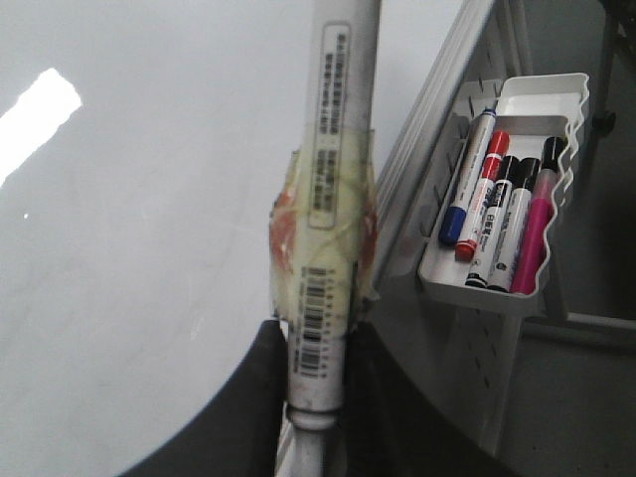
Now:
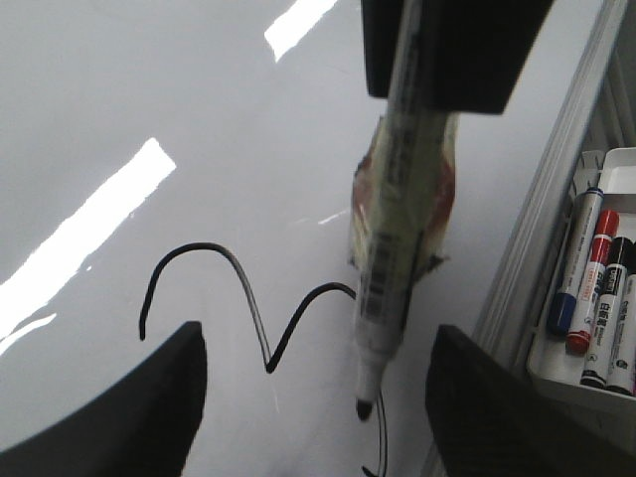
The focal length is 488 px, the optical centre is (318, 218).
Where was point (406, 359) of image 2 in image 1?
hidden
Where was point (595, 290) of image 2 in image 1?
[483, 204]
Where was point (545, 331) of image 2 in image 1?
[437, 241]
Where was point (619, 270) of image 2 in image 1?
[506, 185]
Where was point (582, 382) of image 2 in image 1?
[467, 283]
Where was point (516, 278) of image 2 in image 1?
[402, 171]
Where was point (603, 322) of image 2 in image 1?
[488, 231]
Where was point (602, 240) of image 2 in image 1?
[493, 159]
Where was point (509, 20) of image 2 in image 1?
moved
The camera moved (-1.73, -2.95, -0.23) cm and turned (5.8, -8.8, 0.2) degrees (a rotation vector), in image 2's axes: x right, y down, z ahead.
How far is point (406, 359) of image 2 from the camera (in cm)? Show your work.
Same point in image 1: hidden, so can't triangulate
Depth ≈ 21.7 cm
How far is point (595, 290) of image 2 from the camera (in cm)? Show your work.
Same point in image 1: (483, 204)
Lens distortion: small
Corrected for the turn = (483, 204) rotated by (-5.8, 8.8, -0.2) degrees = (572, 254)
Parallax in y = 254 − 290 = -36 px
Pixels from centre = 254 − 218 = 36 px
Depth = (focal length × move down − pixels from centre × move ahead) / parallax = (488 × (-2.95) − 36 × (-0.23)) / (-36) = (-1439.6 − (-8.28)) / (-36) = -1431.32 / (-36) = 39.8 cm
